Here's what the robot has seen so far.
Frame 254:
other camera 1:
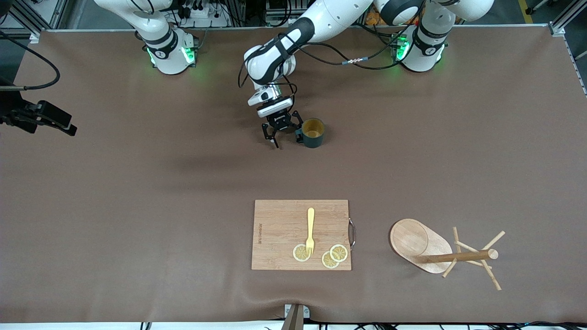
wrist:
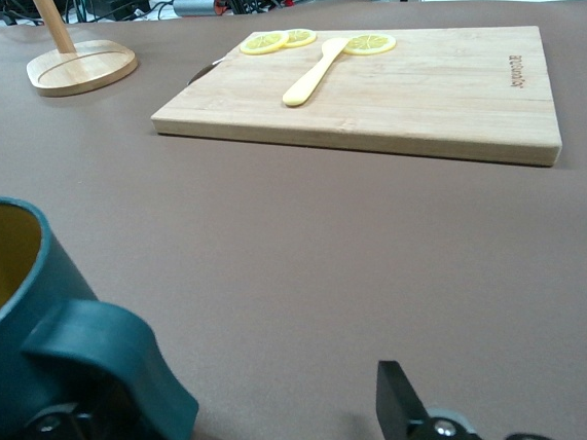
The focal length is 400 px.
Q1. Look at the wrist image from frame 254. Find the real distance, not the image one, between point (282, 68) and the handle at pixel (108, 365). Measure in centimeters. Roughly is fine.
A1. 37

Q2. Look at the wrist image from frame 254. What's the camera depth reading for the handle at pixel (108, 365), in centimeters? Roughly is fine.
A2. 10

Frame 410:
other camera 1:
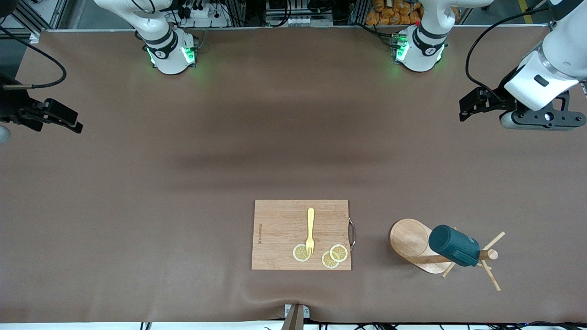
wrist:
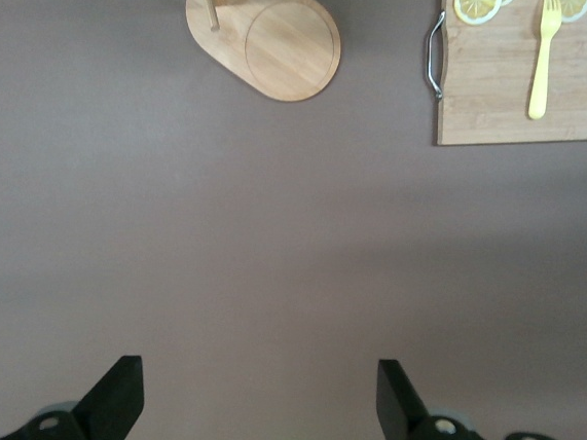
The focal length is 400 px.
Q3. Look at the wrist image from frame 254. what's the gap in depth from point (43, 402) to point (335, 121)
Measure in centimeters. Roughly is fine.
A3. 21

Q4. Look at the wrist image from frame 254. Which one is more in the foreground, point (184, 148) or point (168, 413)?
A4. point (168, 413)

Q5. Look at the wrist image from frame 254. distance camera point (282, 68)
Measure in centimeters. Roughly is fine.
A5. 42

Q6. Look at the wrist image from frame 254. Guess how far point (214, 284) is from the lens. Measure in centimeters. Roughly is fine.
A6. 23

